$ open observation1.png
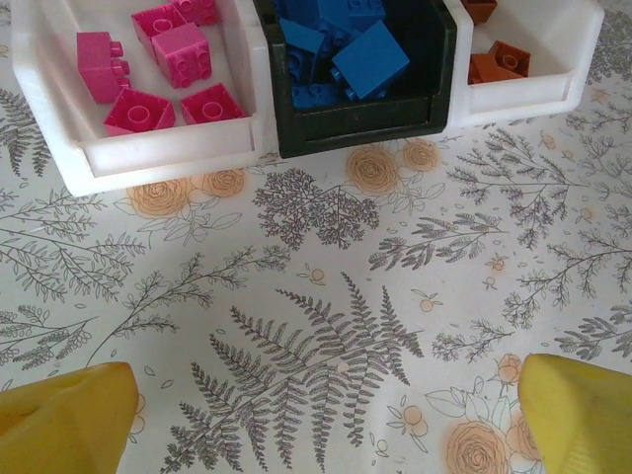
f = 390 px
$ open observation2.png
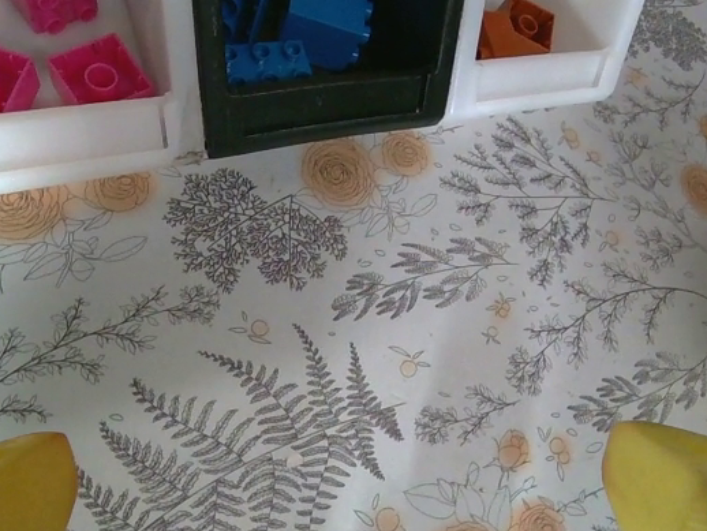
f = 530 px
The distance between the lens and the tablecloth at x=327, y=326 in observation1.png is 23.5 cm.
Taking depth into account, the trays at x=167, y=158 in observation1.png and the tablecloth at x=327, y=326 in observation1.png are 13.6 cm apart.
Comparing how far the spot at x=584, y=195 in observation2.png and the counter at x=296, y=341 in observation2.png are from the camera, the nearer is the counter at x=296, y=341 in observation2.png.
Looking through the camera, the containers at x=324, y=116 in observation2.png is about 23.7 cm away.
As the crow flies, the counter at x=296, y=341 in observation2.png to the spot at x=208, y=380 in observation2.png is 4.2 cm.
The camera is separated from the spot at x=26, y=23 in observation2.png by 23.4 cm.
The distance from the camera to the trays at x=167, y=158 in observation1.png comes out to 21.8 cm.
